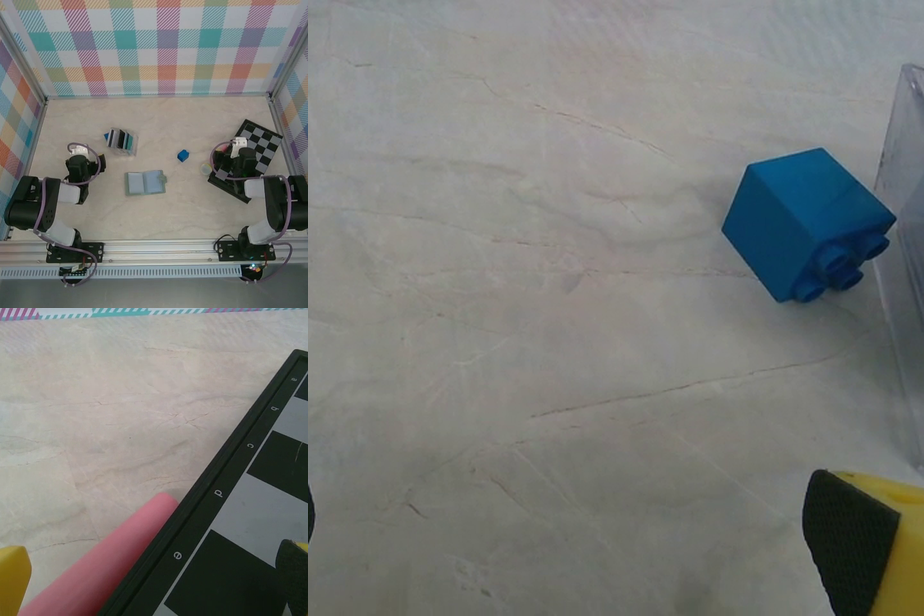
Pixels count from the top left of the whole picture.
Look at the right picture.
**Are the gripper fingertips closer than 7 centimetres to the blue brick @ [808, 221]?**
no

